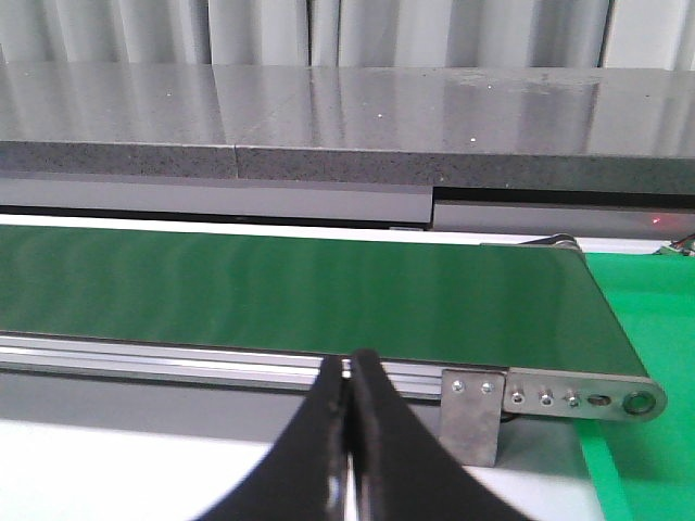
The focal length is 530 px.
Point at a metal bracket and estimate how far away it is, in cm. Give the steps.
Position in the image: (471, 393)
Endpoints: (440, 416), (499, 419)
Apparent size = √((499 - 440)² + (419 - 416)²) = 59 px
Physical size ≈ 3.3 cm
Distance = focal length × physical size / apparent size = 530 × 3.3 / 59 = 29.6 cm
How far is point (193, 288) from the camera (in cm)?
37.5
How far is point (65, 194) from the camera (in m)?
0.662
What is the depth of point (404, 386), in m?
0.307
